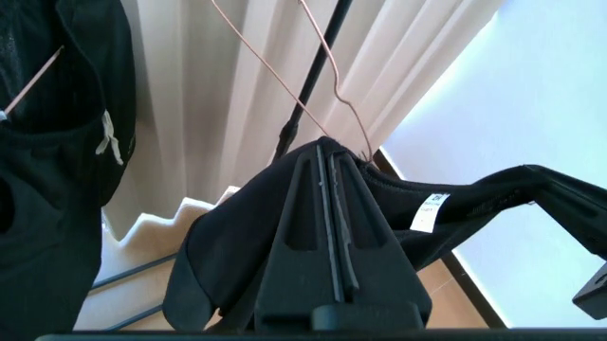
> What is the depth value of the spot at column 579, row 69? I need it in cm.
Roughly 95.8 cm.
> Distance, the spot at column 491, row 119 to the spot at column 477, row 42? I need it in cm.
roughly 30.6 cm
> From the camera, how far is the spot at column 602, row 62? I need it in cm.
Somewhere near 91.5 cm.
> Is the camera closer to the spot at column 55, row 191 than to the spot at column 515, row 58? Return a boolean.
True
